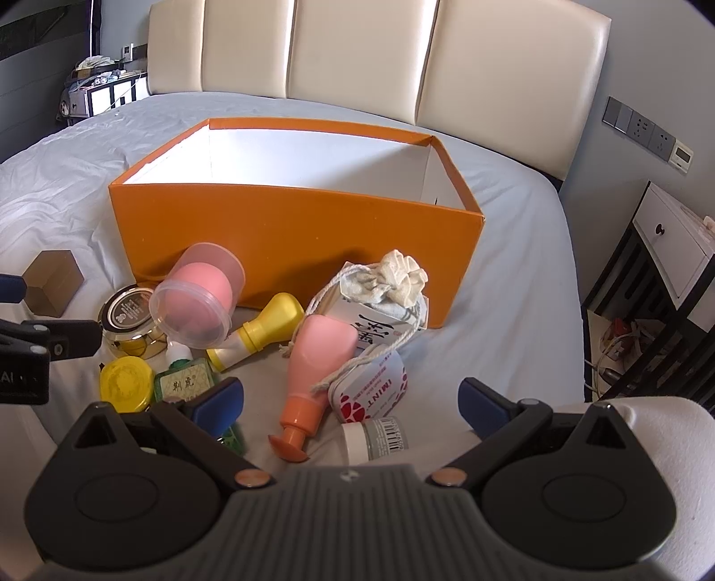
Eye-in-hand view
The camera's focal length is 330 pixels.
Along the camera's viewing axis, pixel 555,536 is 3.5 centimetres out.
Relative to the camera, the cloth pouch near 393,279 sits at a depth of 20.8 centimetres.
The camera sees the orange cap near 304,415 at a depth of 20.5 centimetres.
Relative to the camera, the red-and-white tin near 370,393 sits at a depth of 21.3 centimetres.
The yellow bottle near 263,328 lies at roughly 24.8 centimetres from the camera.
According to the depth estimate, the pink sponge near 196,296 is 21.0 centimetres from the camera.
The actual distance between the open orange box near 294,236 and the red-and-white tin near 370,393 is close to 12.0 centimetres.
